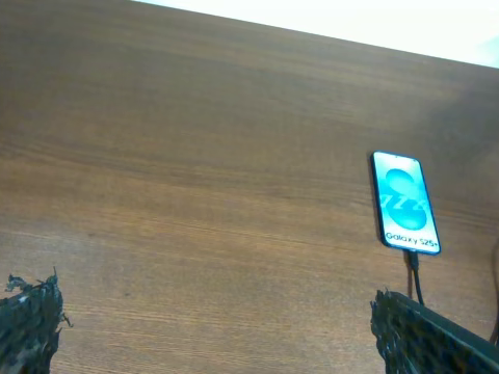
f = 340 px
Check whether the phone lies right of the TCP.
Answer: yes
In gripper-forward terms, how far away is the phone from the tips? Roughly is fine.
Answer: 31 cm
